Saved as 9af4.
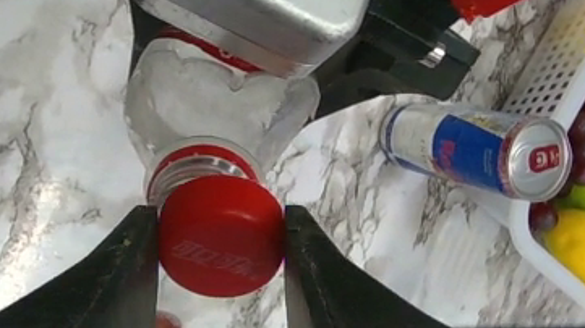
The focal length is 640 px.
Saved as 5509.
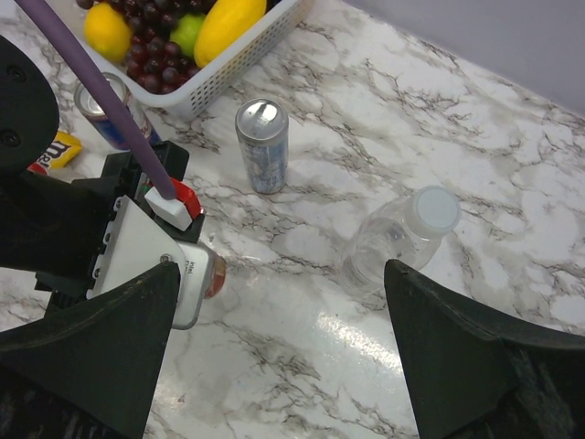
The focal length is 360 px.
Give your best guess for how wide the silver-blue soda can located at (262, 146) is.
0.050 meters
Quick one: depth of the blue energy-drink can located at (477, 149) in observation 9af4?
0.394 meters
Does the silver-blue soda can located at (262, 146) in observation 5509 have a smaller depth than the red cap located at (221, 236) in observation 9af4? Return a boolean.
false
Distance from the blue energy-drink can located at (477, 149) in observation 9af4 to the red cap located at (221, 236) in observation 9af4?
0.295 meters
